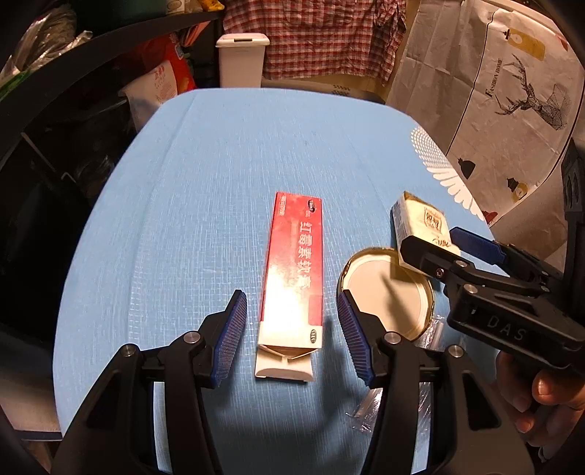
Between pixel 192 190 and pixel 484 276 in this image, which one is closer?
pixel 484 276

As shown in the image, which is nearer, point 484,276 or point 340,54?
point 484,276

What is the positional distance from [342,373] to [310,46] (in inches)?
44.48

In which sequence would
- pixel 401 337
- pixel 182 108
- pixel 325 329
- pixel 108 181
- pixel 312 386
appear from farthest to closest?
1. pixel 182 108
2. pixel 108 181
3. pixel 325 329
4. pixel 312 386
5. pixel 401 337

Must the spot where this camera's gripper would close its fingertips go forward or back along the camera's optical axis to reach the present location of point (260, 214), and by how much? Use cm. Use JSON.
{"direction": "forward", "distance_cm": 4.8}

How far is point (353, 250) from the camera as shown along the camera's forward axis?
0.569 feet

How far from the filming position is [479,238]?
138mm

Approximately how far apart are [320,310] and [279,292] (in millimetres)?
25

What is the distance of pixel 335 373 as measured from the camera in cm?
12.2

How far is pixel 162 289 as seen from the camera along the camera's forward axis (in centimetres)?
13.3

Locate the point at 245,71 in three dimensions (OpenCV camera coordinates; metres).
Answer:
(-0.179, -0.634, 0.673)

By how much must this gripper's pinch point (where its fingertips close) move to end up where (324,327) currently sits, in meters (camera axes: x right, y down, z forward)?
(0.021, 0.024, 0.008)

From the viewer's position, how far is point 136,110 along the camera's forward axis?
31.2 centimetres

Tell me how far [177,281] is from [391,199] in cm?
20.7

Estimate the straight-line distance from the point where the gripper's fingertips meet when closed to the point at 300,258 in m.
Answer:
0.024

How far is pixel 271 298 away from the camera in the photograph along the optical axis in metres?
0.120

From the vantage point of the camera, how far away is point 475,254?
144mm

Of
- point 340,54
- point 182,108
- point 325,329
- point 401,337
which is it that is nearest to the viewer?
point 401,337

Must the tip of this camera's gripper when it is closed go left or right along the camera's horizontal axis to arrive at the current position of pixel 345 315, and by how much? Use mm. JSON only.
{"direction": "right", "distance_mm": 26}

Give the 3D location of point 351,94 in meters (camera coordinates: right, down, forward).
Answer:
(0.321, -0.788, 1.030)

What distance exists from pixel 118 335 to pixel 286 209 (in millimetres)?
150

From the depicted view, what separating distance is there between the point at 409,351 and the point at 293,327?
63 mm

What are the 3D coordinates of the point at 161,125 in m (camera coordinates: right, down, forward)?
(-0.175, -0.150, 0.235)

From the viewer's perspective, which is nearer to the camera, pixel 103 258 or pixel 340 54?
pixel 103 258

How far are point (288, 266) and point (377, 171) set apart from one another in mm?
169

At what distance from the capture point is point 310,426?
3.99 inches

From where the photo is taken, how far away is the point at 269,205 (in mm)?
184
